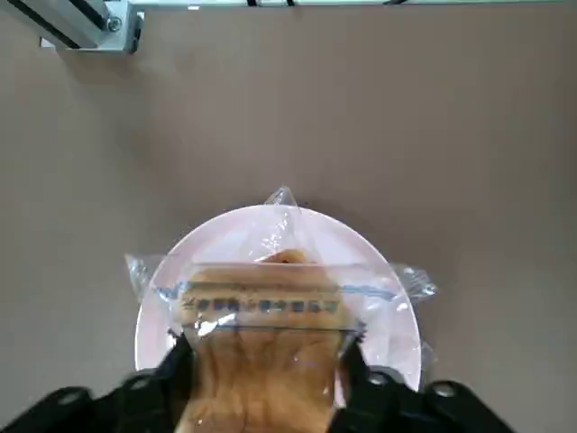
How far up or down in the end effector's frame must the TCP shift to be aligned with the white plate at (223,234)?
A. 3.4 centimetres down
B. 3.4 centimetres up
B

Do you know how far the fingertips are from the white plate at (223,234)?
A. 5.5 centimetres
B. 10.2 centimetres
B

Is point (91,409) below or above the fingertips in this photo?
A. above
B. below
B

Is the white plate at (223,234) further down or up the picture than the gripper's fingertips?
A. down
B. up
B

